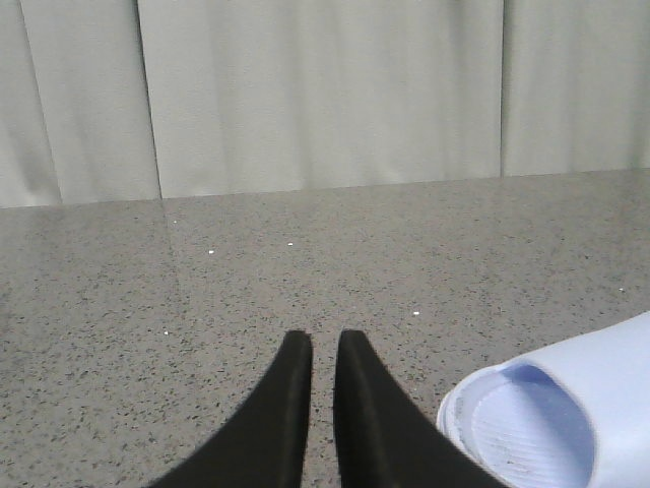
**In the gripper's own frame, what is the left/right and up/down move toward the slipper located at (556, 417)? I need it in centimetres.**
10.2 to the right; 8.4 down

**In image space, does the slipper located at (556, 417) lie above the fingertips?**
no

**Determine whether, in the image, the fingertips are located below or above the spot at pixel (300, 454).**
above

